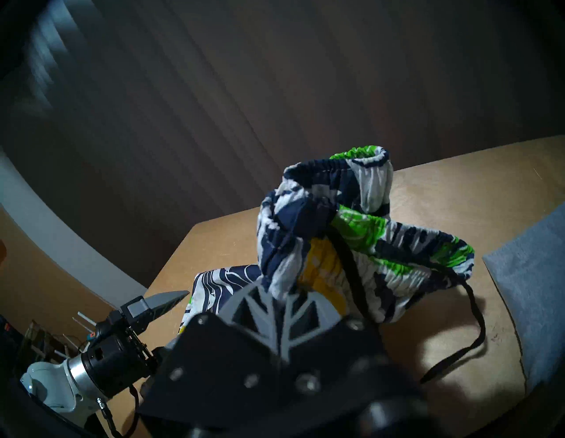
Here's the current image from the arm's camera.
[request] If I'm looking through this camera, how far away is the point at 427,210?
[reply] Approx. 276 mm.
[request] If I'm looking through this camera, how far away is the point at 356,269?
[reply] Approx. 128 mm.
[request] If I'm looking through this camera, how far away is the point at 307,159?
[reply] Approx. 990 mm.
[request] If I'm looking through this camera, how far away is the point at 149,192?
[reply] Approx. 1647 mm.
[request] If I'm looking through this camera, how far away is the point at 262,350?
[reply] Approx. 64 mm.
